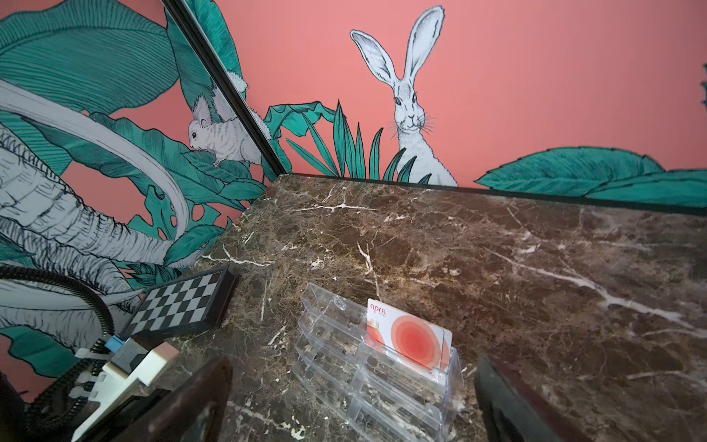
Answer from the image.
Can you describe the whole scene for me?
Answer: A clear plastic rack with a card in it stands on a dark brown marble surface, with a checkered board and a device with a coiled black cable to the left. Behind them is a pink wall illustrated with green leaves and white animals. Dark gripper parts show along the bottom edge.
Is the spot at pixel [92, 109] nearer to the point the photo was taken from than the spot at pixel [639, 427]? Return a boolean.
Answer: False
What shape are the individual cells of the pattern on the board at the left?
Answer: They are squares.
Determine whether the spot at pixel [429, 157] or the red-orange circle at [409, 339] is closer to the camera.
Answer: The red-orange circle at [409, 339]
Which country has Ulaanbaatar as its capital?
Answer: Mongolia
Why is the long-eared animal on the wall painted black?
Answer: The long-eared animal on the wall is actually white, not black.
